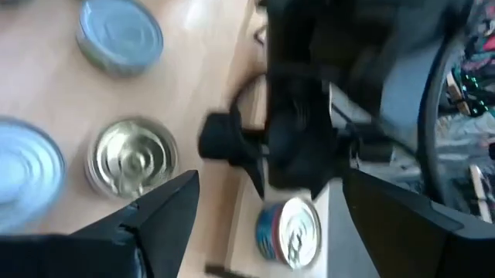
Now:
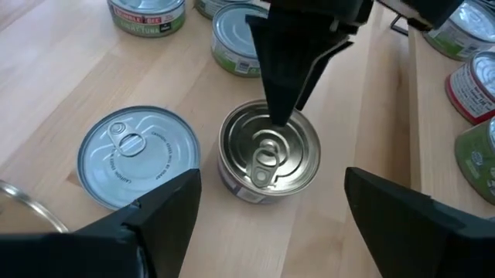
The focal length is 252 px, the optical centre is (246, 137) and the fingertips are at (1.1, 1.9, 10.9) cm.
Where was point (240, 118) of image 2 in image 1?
[110, 135]
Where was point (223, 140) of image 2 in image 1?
[92, 155]
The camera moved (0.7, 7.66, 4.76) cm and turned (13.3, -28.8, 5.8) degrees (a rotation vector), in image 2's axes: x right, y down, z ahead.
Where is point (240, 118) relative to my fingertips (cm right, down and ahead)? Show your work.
In image 1: (110, 135)
Lens distortion: small
Corrected for the turn = (110, 135) rotated by (-13.3, 28.8, -5.8) degrees = (250, 199)
Shift in y = 199 − 118 = 81 px
Pixels from centre = 199 − 137 = 62 px
Depth = (focal length × move down − pixels from centre × move ahead) / shift = (252 × 7.66 − 62 × 4.76) / 81 = (1930.32 − 295.12) / 81 = 1635.2 / 81 = 20.2 cm
Right of the camera = (x − centre x) × depth / focal length = (240 − 246) × 20.2 / 252 = -0.5 cm
Down from the camera = (y − centre y) × depth / focal length = (118 − 137) × 20.2 / 252 = -1.5 cm
Offset = (right, down, depth) − fingertips = (-0.5, -1.5, 20.2) − (1.1, 1.9, 10.9) = (-1.6, -3.4, 9.3) cm
Between the fingers? no
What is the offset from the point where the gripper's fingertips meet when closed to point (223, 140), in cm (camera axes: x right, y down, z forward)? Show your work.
In image 1: (92, 155)
Lens distortion: small
Corrected for the turn = (92, 155) rotated by (-13.3, 28.8, -5.8) degrees = (237, 218)
Shift in y = 218 − 140 = 78 px
Pixels from centre = 218 − 137 = 81 px
Depth = (focal length × move down − pixels from centre × move ahead) / shift = (252 × 7.66 − 81 × 4.76) / 78 = (1930.32 − 385.56) / 78 = 1544.76 / 78 = 19.8 cm
Right of the camera = (x − centre x) × depth / focal length = (223 − 246) × 19.8 / 252 = -1.8 cm
Down from the camera = (y − centre y) × depth / focal length = (140 − 137) × 19.8 / 252 = 0.2 cm
Offset = (right, down, depth) − fingertips = (-1.8, 0.2, 19.8) − (1.1, 1.9, 10.9) = (-2.9, -1.7, 8.9) cm
Between the fingers? no
